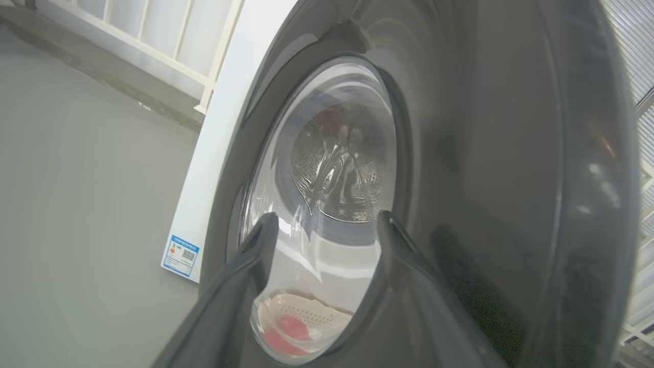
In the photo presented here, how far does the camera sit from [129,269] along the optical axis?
0.53m

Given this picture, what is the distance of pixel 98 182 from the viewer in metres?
0.64

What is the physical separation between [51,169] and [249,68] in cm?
62.0

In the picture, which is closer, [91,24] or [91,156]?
[91,156]

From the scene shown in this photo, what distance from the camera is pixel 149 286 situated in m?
0.53

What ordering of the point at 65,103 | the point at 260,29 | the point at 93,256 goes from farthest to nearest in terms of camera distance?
the point at 65,103, the point at 93,256, the point at 260,29

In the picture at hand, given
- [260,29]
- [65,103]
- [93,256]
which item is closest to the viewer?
[260,29]

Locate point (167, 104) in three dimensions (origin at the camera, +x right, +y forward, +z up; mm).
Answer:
(-674, 1025, 388)

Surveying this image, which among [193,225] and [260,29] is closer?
[260,29]

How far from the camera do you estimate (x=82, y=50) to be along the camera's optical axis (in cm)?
98.2

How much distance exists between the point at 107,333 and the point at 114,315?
0.115 ft

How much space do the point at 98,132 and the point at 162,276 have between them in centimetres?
55.6

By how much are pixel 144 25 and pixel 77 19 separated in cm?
35.7

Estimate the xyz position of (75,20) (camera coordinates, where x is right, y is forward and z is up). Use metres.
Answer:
(-1.121, 1.010, 0.781)

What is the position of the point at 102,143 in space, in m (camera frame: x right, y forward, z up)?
(-0.689, 0.732, 0.161)

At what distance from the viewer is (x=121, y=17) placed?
96.9 centimetres

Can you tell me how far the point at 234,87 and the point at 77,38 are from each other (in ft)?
4.16

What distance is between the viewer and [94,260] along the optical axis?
499mm

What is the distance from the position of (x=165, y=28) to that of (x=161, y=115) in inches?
13.92

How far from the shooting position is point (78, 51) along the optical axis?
0.96 metres

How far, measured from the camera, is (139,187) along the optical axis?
0.70 m

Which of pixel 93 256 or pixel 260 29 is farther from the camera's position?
pixel 93 256

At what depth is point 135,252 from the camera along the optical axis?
563 millimetres
